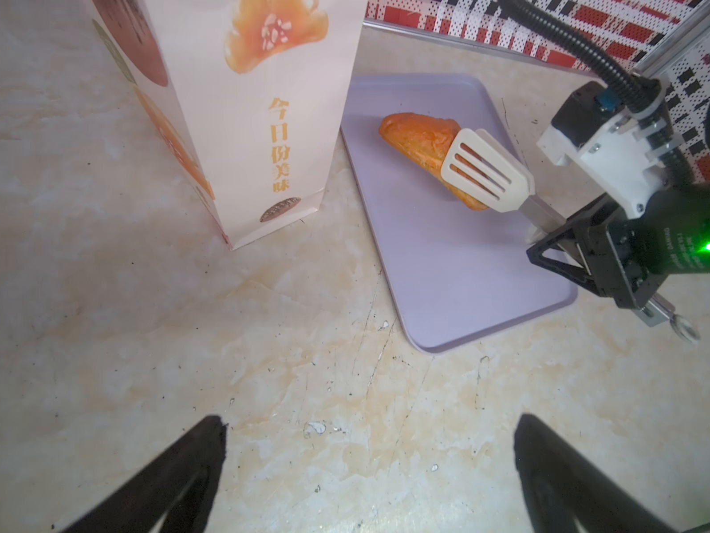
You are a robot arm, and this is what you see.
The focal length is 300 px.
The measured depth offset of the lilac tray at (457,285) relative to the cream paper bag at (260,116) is seventeen centimetres.
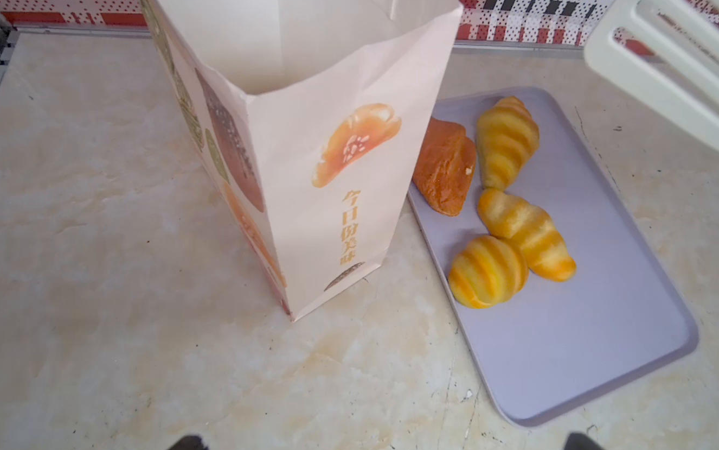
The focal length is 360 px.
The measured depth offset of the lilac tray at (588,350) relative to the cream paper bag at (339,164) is seventeen centimetres.
